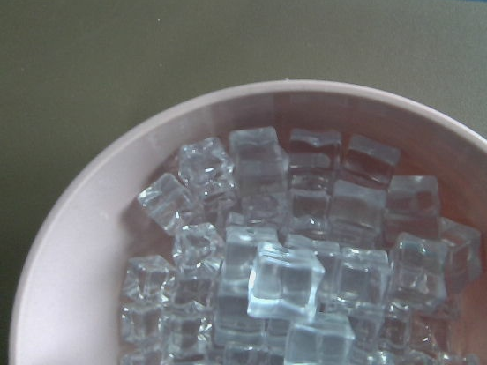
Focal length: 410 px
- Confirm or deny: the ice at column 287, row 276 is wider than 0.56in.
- yes
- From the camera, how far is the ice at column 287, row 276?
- about 16.6cm
